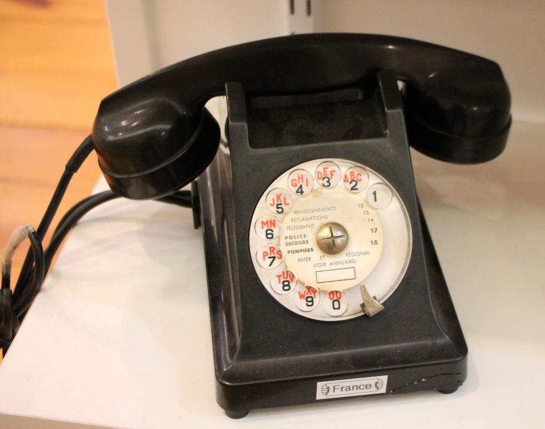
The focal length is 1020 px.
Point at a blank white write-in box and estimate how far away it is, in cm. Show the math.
Location: (335, 274)
Endpoints: (316, 277), (355, 272)
Span in the image = √((355 − 316)² + (277 − 272)²) = 39 px
Actual span ≈ 2.1 cm
Distance from the camera = focal length × actual span ÷ span in the image = 1020 × 2.1 ÷ 39 = 54.9 cm
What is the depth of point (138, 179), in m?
0.558
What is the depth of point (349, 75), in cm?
57.3
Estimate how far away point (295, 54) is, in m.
0.566
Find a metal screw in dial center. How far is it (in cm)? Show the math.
Location: (332, 238)
Endpoints: (324, 224), (340, 252)
Span in the image = √((340 − 324)² + (252 − 224)²) = 32 px
Actual span ≈ 1.7 cm
Distance from the camera = focal length × actual span ÷ span in the image = 1020 × 1.7 ÷ 32 = 54.2 cm
